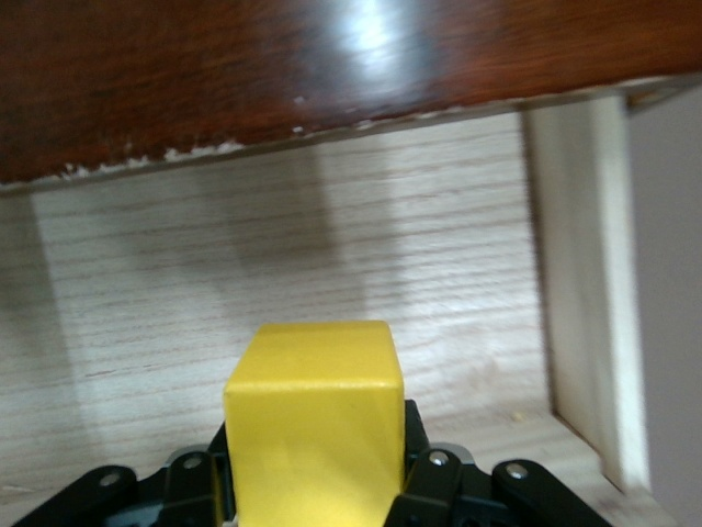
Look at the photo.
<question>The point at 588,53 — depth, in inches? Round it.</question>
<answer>I'd say 4 in.</answer>
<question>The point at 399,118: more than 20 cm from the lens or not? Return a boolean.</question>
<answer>false</answer>
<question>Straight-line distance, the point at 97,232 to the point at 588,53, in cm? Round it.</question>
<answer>It's about 21 cm.</answer>
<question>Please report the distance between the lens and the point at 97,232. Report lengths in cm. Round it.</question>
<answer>20 cm from the camera.</answer>
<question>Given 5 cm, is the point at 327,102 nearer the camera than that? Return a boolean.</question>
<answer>false</answer>
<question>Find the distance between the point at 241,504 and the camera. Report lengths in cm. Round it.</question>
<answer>12 cm from the camera.</answer>
